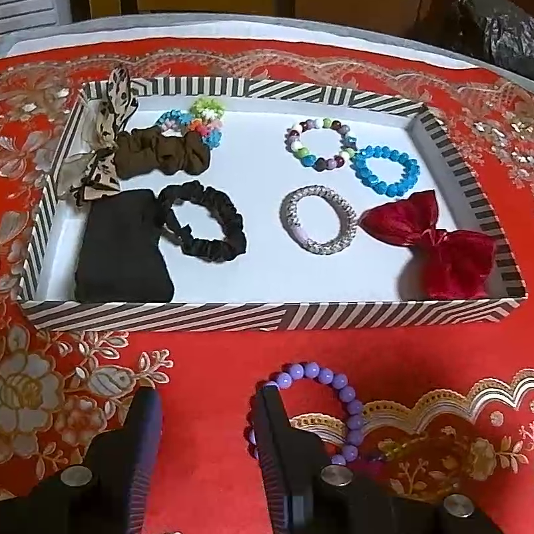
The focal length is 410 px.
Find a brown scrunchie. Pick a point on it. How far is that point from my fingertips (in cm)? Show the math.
Where the fingertips would meet: at (208, 399), depth ≈ 13.1 cm
Brown scrunchie: at (143, 151), depth ≈ 29.5 cm
Ahead = object depth − fingertip depth = 29.5 − 13.1 = 16.4 cm
Right of the fingertips ≈ -5.0 cm
Down from the fingertips ≈ -14.2 cm
Total distance = √(ahead² + right² + down²) = √(16.4² + (-5.0)² + (-14.2)²) = 22.3 cm
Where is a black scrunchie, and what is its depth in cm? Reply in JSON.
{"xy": [210, 250], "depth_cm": 26.2}
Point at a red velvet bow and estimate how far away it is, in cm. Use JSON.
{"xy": [458, 268], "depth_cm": 24.7}
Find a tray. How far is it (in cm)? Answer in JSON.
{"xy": [276, 286], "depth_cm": 25.9}
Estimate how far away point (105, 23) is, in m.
0.48
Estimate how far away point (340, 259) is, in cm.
27.3
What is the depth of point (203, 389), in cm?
22.5
